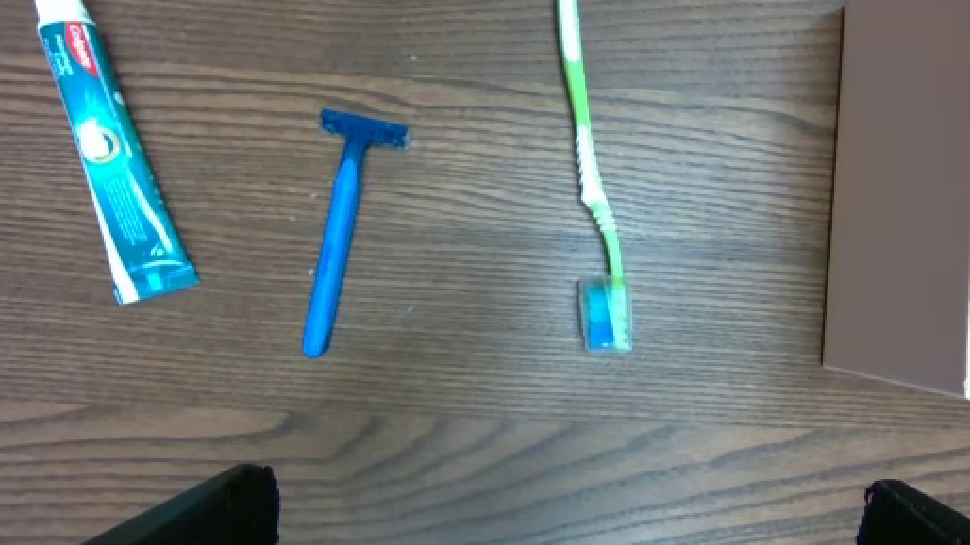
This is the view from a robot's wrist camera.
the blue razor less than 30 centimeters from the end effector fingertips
Yes.
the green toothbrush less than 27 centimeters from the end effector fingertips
Yes.
